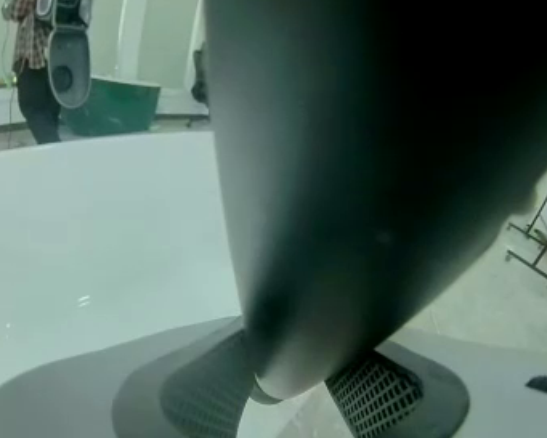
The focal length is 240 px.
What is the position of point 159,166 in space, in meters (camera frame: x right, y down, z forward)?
(-0.350, -0.157, 0.690)

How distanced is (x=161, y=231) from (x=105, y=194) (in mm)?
224

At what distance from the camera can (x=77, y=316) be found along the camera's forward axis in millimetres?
559

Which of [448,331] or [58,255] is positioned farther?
[448,331]

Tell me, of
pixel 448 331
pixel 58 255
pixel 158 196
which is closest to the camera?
pixel 58 255

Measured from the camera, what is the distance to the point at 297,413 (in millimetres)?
684

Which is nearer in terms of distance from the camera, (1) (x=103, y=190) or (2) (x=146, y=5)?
(1) (x=103, y=190)

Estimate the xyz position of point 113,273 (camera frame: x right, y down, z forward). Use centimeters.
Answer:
(-48.6, 17.5, 66.2)

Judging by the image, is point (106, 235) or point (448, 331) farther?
point (448, 331)

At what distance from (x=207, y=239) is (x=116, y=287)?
0.365 meters

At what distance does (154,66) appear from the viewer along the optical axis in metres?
2.575

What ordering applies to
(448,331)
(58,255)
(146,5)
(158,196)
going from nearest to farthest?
(58,255) → (158,196) → (448,331) → (146,5)

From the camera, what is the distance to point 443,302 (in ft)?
3.961

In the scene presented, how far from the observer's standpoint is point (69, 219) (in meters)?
0.518

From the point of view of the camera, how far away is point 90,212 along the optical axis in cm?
56.3

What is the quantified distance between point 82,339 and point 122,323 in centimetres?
12.4

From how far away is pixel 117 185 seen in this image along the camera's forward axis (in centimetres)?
60.8

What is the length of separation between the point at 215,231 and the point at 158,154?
37.8 centimetres

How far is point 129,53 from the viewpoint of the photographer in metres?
2.230

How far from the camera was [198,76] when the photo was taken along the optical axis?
274.8 cm

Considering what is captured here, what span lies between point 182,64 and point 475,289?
4011 mm

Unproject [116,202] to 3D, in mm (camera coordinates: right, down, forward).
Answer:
(-446, -38, 619)

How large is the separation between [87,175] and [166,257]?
373 mm
